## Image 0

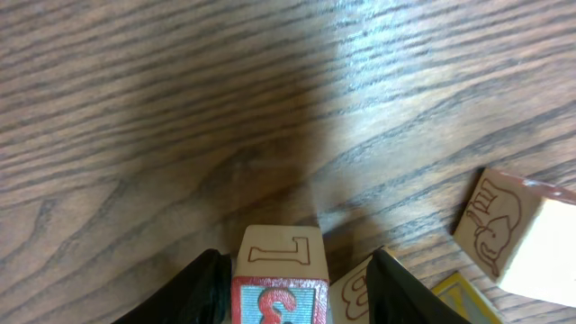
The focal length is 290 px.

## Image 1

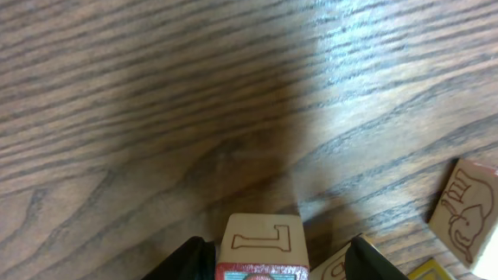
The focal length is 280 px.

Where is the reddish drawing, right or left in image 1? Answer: right
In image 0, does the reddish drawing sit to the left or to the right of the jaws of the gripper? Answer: right
